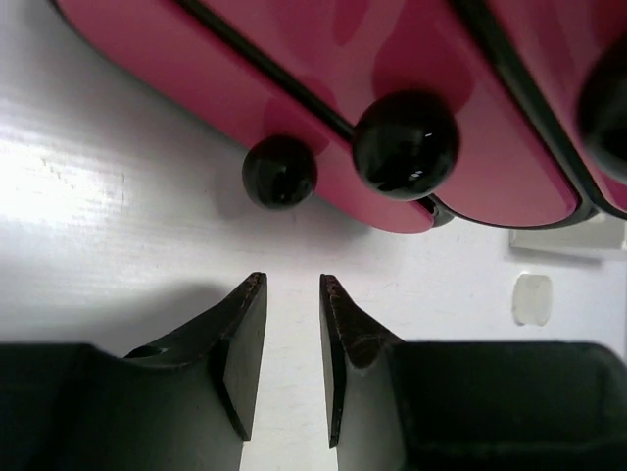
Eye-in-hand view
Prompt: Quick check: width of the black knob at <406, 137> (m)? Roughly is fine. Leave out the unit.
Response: 0.03

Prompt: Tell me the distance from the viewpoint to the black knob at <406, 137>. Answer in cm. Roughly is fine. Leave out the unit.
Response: 10

